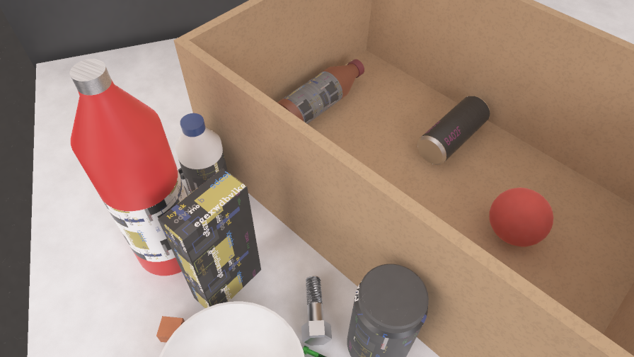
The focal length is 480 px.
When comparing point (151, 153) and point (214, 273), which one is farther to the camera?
point (214, 273)

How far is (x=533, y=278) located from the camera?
0.637 meters

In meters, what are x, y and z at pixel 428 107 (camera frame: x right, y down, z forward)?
(0.195, -0.125, 0.834)

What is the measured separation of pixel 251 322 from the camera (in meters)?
0.575

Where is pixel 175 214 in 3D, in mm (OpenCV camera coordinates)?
(-139, 35, 469)

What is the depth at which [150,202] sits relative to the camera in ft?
1.676

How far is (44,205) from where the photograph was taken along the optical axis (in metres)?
0.701

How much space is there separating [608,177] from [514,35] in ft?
0.843

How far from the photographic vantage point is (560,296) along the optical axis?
2.040 ft

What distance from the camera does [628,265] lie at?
650mm

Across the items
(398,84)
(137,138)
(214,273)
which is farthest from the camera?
(398,84)

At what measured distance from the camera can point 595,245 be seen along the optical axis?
66.9 centimetres

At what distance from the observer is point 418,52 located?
837mm

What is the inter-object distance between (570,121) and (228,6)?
0.657 metres

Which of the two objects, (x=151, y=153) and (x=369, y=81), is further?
(x=369, y=81)

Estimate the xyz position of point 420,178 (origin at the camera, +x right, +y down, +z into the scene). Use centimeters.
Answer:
(16.1, 0.1, 73.7)

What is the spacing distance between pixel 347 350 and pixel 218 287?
17.4cm

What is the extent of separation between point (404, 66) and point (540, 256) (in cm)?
41.3

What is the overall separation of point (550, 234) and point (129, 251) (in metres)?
0.594

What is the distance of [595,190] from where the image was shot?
0.728 meters

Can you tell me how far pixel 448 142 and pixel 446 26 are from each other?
0.637ft

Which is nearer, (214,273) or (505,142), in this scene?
(214,273)

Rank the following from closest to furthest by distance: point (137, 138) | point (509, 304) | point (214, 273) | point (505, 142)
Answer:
point (509, 304)
point (137, 138)
point (214, 273)
point (505, 142)
